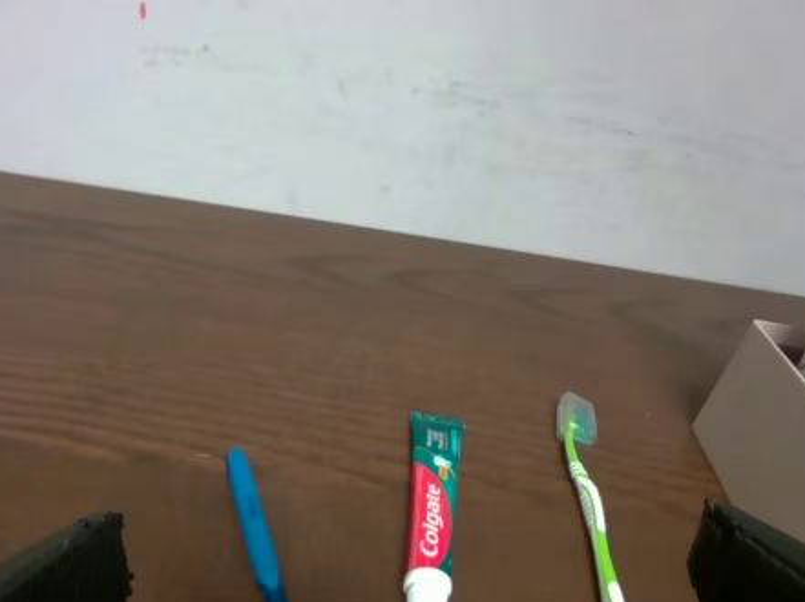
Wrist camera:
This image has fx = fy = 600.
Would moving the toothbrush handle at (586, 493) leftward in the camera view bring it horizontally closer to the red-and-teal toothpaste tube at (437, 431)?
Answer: Yes.
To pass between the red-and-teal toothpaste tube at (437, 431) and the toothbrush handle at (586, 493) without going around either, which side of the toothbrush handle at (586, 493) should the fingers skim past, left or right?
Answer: Left.
